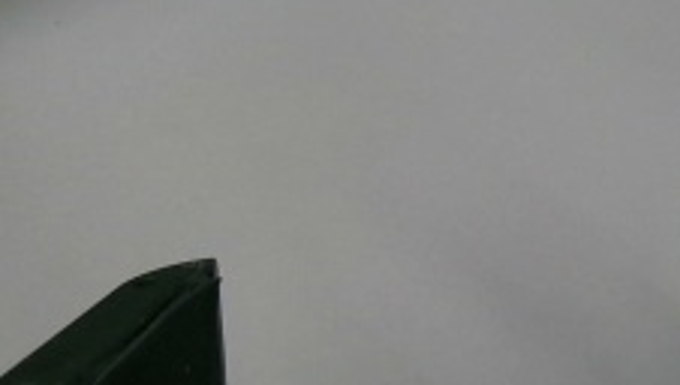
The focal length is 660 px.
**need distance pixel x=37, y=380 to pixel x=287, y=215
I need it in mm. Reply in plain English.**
The Euclidean distance from pixel x=37, y=380 to pixel x=287, y=215 measures 151mm.

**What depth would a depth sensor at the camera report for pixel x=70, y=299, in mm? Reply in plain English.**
Relative to the camera, pixel x=70, y=299 sits at a depth of 210mm.

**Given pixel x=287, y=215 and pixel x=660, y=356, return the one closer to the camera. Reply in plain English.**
Between pixel x=287, y=215 and pixel x=660, y=356, the one closer to the camera is pixel x=660, y=356.

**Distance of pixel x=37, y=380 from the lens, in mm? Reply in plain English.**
Pixel x=37, y=380 has a depth from the camera of 65mm.

